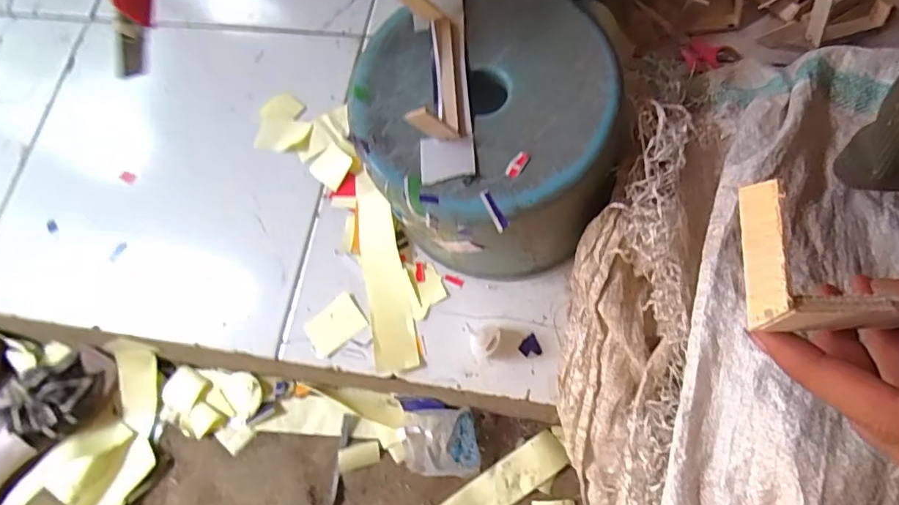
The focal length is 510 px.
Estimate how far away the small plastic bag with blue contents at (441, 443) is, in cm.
58.1
